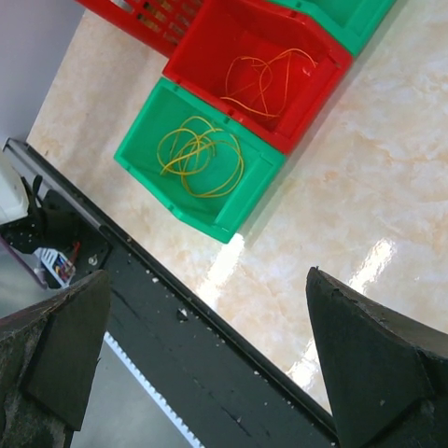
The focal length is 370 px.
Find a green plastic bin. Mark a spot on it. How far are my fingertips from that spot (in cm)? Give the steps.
Where the fingertips would meet: pixel (209, 276), depth ≈ 14.9 cm
Green plastic bin: pixel (136, 147), depth ≈ 46.9 cm
Ahead = object depth - fingertip depth = 46.9 - 14.9 = 32.0 cm
Right of the fingertips ≈ -10.1 cm
Down from the fingertips ≈ -12.3 cm
Straight-line distance = sqrt(ahead^2 + right^2 + down^2) = sqrt(32.0^2 + (-10.1)^2 + (-12.3)^2) = 35.7 cm
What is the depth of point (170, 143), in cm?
49.5
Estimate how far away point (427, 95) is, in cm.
35.9
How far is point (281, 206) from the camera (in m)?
0.425
